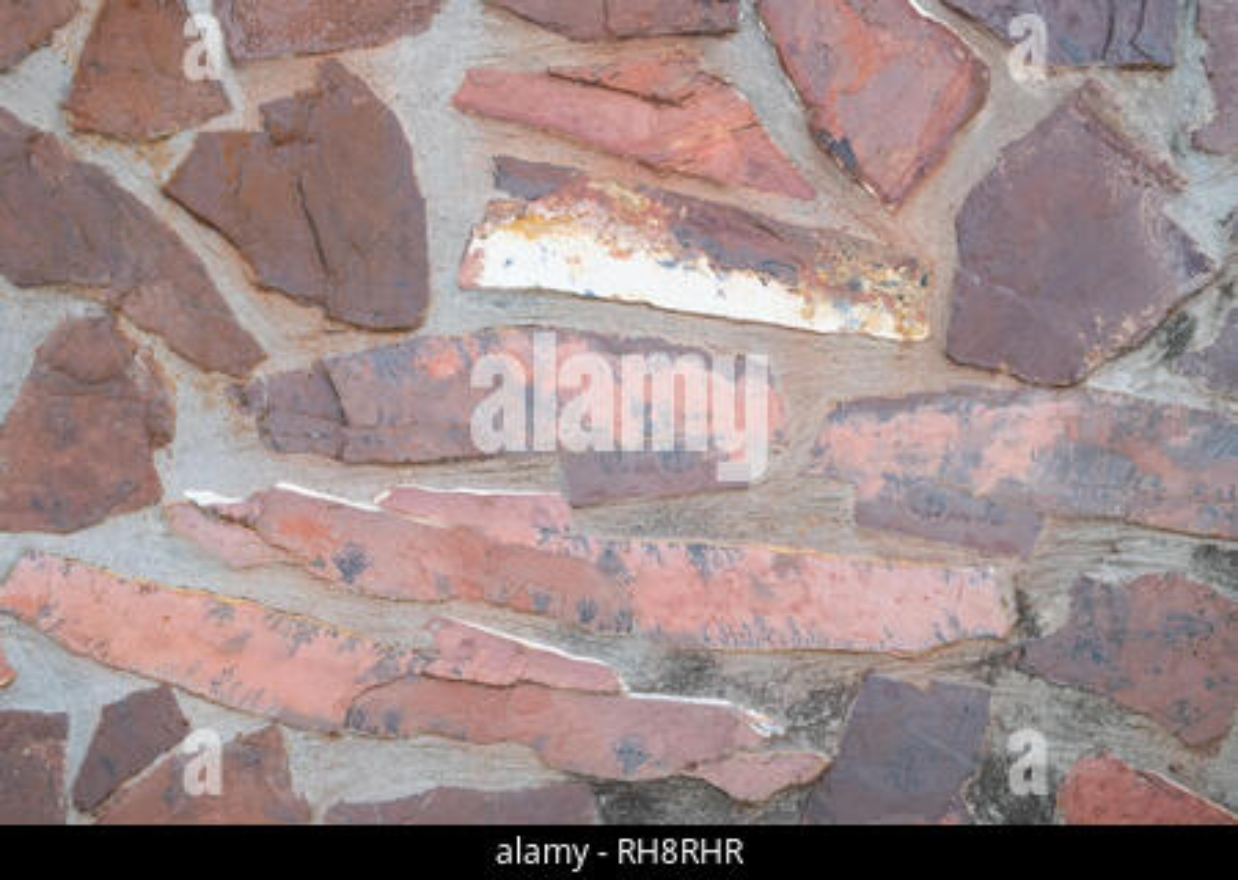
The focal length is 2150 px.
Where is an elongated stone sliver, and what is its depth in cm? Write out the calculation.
Position in the image: (686, 257)
Opposite edges: (482, 224), (922, 301)
Apparent span = √((922 - 482)² + (301 - 224)²) = 447 px
Actual span ≈ 26.0 cm
Depth = focal length × actual span / apparent span = 2150 × 26.0 / 447 = 125.1 cm
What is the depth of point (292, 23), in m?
1.232
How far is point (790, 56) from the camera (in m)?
1.246
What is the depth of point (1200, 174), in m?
1.270
